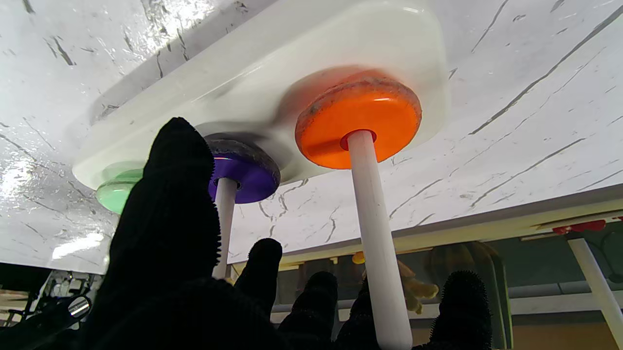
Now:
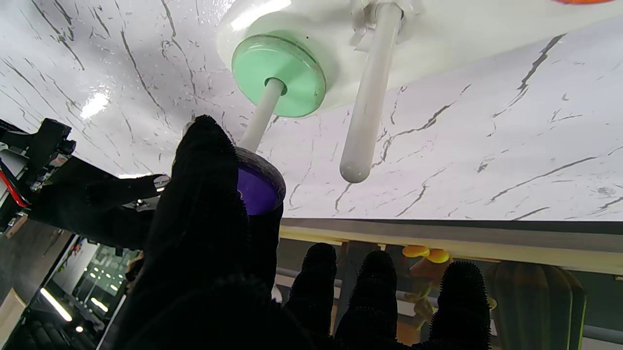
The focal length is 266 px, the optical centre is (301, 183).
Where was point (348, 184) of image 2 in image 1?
[270, 230]
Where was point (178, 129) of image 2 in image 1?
[85, 222]
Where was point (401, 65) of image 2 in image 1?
hidden
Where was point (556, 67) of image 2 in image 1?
hidden
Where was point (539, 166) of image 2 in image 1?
[407, 191]
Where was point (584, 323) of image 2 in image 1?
[507, 286]
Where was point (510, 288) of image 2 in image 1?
[446, 270]
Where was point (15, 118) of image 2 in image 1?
out of view
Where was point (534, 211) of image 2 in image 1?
[426, 217]
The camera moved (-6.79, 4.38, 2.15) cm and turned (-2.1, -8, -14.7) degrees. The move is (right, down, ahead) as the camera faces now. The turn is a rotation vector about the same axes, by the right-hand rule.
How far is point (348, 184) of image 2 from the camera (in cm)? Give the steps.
In image 1: (270, 230)
Lens distortion: small
Corrected for the turn = (270, 230) rotated by (2.1, 8, 14.7) degrees = (297, 215)
Parallax in x = 297 - 348 = -51 px
Pixels from centre = 297 - 301 = -4 px
Depth = (focal length · move right - pixels from centre · move ahead) / parallax = (266 · (-6.79) - (-4) · 2.15) / (-51) = (-1806.14 - (-8.6)) / (-51) = -1797.54 / (-51) = 35.2 cm
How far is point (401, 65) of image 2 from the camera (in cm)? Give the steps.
In image 1: hidden, so can't triangulate
Estimated depth ≈ 14.1 cm
